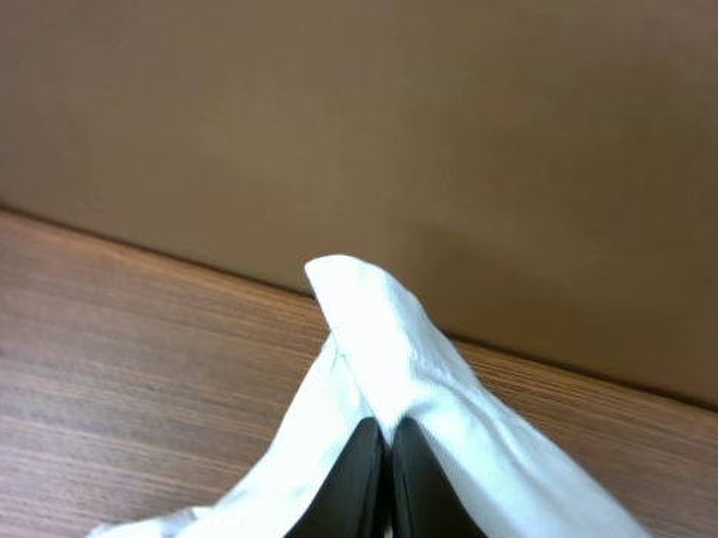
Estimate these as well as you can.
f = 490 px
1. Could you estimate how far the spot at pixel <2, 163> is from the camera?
27.6 centimetres.
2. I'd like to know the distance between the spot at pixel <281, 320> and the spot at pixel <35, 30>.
17.8 centimetres.
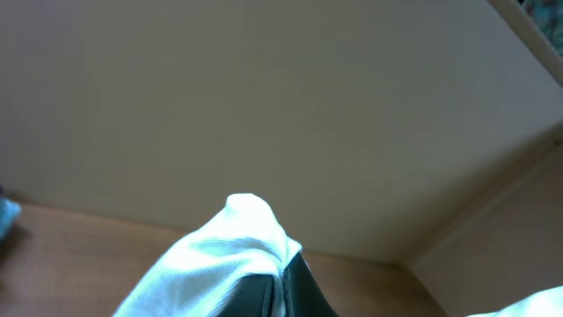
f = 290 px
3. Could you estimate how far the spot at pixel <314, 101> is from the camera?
58.0 centimetres.
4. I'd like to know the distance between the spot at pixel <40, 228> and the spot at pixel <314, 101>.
56.8 centimetres.
